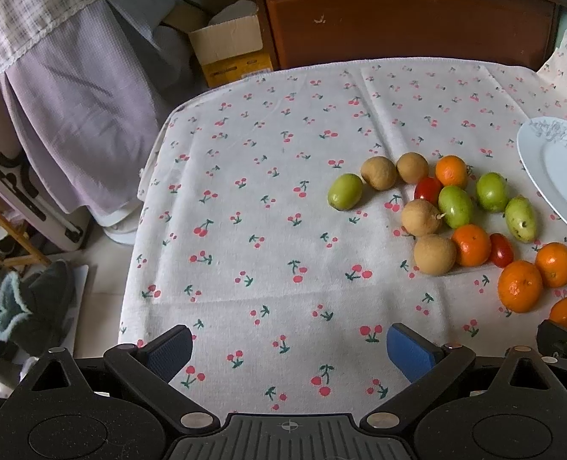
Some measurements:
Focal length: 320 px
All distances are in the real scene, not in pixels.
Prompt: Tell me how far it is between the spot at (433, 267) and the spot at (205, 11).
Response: It comes to 80.2 centimetres.

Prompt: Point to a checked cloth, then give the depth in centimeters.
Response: The camera can't see the checked cloth from here.

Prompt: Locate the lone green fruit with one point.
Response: (345, 191)

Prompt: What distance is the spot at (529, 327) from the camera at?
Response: 16.1 centimetres or so.

